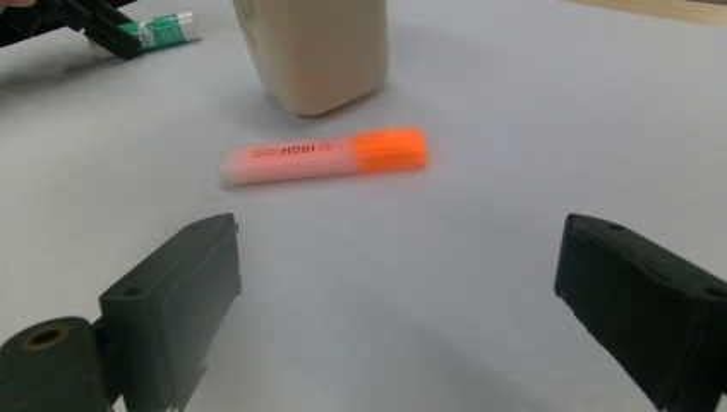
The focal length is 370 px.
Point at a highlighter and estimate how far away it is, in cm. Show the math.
Location: (383, 150)
Opposite edges: (219, 165), (425, 146)
Size in the image = √((425 − 219)² + (165 − 146)²) = 207 px
Physical size ≈ 11.8 cm
Depth = focal length × physical size / size in the image = 370 × 11.8 / 207 = 21.1 cm
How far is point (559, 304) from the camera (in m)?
0.15
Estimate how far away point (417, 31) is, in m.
0.33
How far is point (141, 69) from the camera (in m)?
0.34
